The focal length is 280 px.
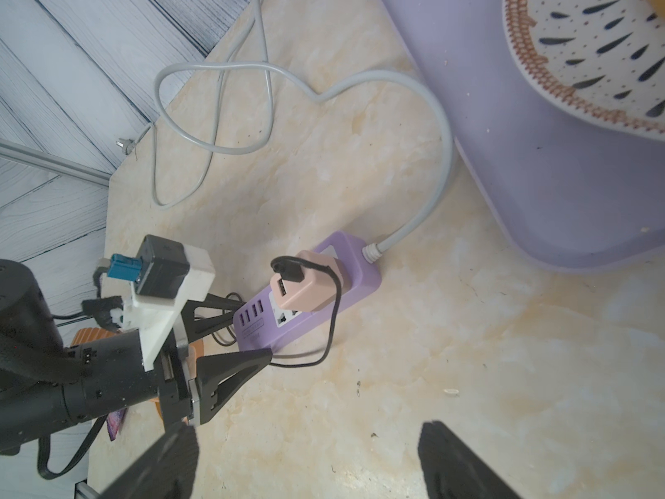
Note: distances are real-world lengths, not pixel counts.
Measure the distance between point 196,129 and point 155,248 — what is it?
34.1 cm

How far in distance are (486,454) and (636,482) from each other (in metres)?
0.061

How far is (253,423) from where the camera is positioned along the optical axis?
290 mm

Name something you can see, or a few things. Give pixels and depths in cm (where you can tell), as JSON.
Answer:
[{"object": "small pinkish-beige plug cube", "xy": [303, 287], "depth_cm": 18.7}, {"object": "thin black cable", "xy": [332, 321]}]

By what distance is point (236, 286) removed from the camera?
1.098ft

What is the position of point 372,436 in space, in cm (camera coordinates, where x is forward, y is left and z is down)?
(21.6, -3.0, 13.5)

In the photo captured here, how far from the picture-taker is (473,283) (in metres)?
0.192

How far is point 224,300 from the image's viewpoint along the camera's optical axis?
280 mm

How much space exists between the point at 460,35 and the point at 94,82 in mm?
603

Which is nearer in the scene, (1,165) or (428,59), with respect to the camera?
(428,59)

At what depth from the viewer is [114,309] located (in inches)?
7.21

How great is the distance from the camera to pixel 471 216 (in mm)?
198

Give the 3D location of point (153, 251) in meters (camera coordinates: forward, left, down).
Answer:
(0.173, 0.118, 0.002)

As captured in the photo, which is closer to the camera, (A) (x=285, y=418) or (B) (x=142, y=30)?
(A) (x=285, y=418)

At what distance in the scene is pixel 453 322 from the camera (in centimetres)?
19.5

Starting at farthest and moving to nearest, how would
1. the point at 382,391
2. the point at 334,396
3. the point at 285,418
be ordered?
the point at 285,418
the point at 334,396
the point at 382,391

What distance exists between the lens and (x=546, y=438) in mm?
162
